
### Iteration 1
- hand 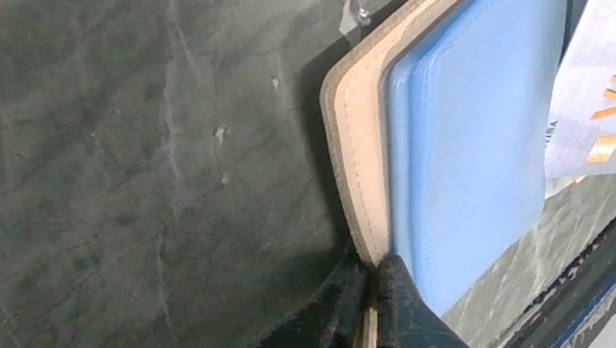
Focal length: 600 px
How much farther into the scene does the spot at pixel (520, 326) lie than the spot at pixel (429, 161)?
13.7 cm
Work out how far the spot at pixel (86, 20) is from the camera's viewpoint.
8.5 cm
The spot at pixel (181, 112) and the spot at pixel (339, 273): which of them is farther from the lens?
the spot at pixel (339, 273)
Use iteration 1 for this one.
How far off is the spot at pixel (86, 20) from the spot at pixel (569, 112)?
13.1 cm

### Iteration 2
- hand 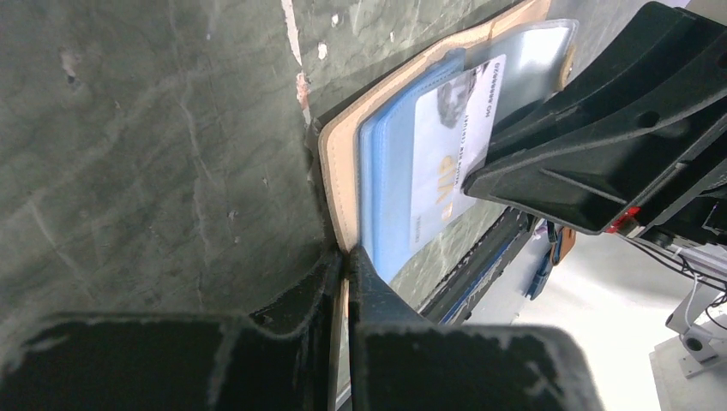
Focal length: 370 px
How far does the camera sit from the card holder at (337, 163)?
11.9 cm

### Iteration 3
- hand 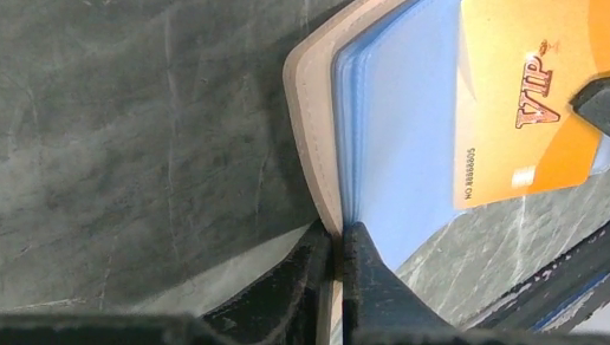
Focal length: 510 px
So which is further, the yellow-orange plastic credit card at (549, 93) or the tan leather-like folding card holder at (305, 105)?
the yellow-orange plastic credit card
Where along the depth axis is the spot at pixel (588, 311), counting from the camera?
39.3 cm
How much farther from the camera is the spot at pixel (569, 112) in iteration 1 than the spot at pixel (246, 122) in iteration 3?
3.8 cm
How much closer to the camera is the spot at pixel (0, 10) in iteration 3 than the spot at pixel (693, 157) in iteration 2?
7.9 cm

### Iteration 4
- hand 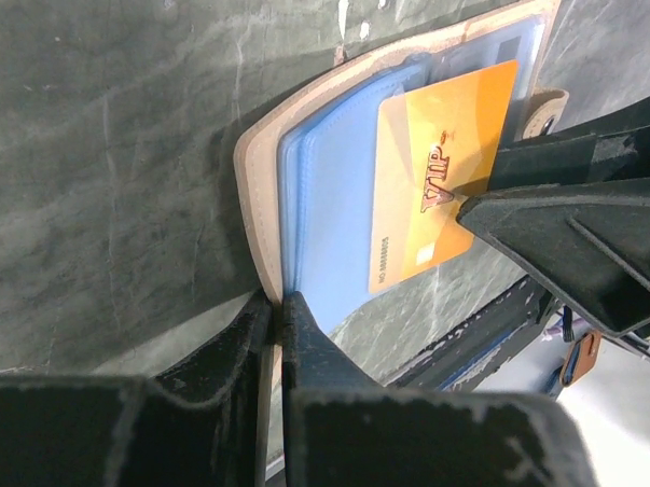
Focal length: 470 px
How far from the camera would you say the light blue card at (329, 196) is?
14.0 cm
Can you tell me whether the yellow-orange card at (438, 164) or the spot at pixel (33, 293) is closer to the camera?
the spot at pixel (33, 293)
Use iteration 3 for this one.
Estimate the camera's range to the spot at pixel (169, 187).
12.4 cm
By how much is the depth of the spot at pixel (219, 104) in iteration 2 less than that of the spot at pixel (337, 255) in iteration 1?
5.9 cm
